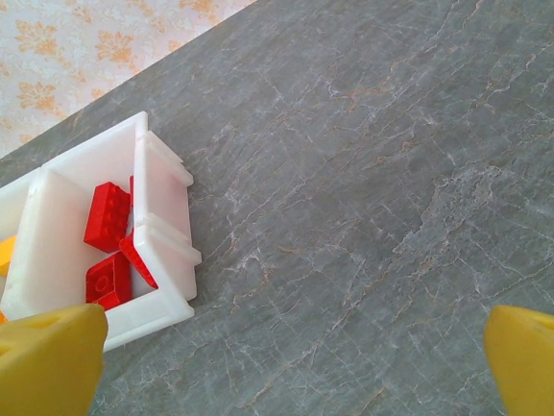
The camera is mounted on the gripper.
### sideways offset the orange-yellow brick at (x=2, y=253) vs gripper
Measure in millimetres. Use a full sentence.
The lateral offset of the orange-yellow brick at (x=2, y=253) from the gripper fingertips is 305 mm left.

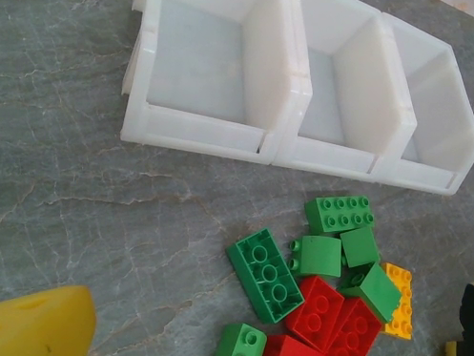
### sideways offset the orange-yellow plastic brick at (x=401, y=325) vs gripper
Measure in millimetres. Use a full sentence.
The lateral offset of the orange-yellow plastic brick at (x=401, y=325) from the gripper fingertips is 116 mm right.

